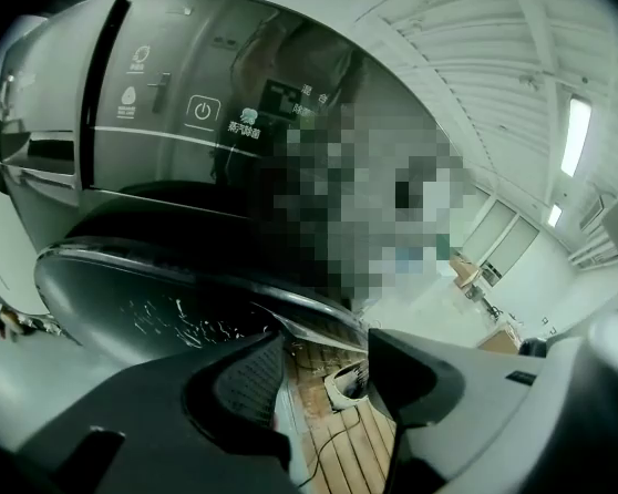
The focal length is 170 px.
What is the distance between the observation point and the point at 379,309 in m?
1.689

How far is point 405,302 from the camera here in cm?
193.3

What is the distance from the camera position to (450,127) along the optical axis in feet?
8.288

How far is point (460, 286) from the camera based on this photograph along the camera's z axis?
3.152 meters

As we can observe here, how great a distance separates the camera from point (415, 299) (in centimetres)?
182.9

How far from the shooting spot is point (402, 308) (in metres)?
1.821

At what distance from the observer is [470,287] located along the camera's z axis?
311.3cm

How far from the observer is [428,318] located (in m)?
1.831
